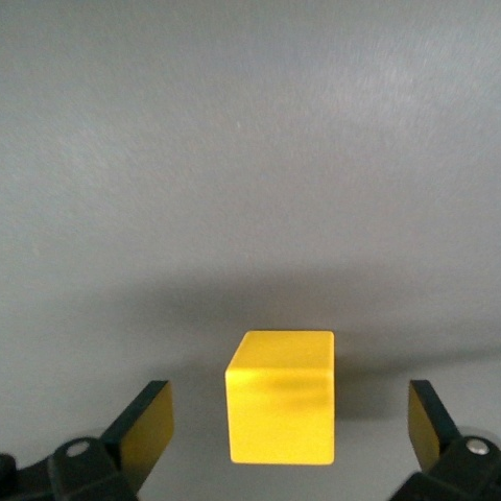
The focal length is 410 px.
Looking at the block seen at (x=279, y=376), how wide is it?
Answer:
Around 4.7 cm.
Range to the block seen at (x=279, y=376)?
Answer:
Around 17.5 cm.
